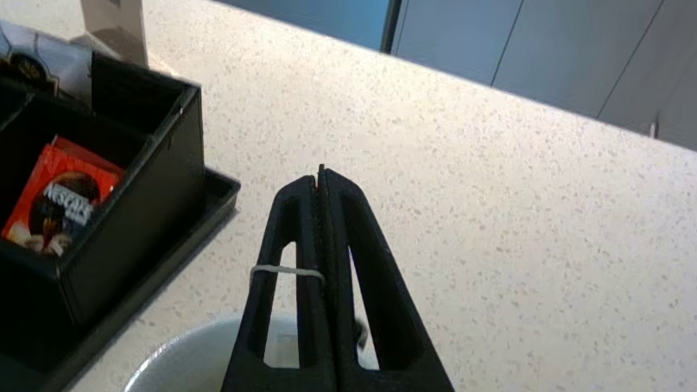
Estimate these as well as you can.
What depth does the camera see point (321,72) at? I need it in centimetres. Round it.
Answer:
Looks like 48 cm.
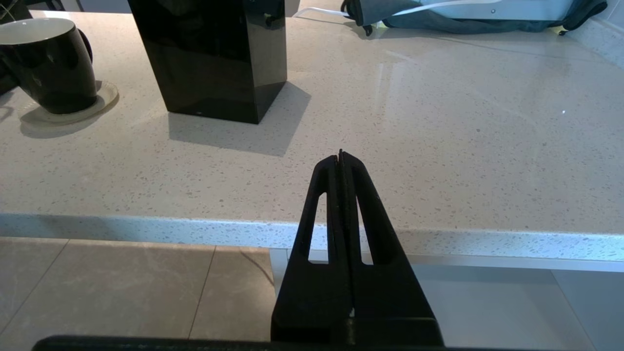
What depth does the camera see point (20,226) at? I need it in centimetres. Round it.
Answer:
Looks like 30 cm.
